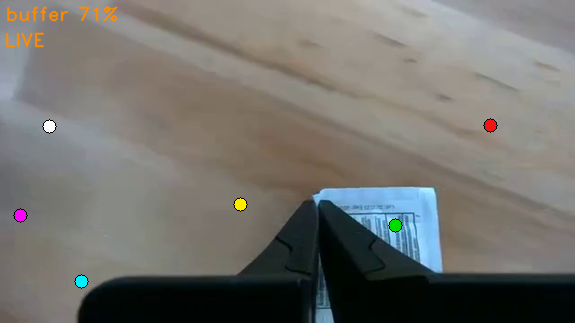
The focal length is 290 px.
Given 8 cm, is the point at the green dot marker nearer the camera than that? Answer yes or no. No
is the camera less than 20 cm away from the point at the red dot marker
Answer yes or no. Yes
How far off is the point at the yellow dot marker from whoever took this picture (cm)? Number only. 12.3
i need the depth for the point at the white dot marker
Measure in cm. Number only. 11.9
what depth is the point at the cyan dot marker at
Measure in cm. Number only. 12.2
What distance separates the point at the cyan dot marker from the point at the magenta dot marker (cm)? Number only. 3.7
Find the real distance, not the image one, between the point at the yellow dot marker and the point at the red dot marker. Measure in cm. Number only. 11.2
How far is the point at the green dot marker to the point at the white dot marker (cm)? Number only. 14.5
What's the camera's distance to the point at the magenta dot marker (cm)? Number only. 12.0
